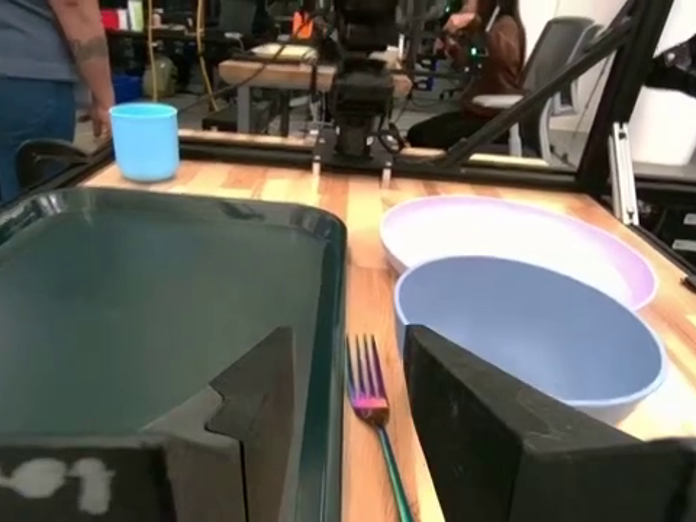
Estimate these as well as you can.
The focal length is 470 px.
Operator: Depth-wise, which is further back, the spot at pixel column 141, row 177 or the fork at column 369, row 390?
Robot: the spot at pixel column 141, row 177
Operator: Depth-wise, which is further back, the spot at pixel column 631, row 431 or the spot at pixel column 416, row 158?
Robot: the spot at pixel column 416, row 158
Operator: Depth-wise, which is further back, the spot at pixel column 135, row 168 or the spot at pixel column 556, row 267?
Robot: the spot at pixel column 135, row 168
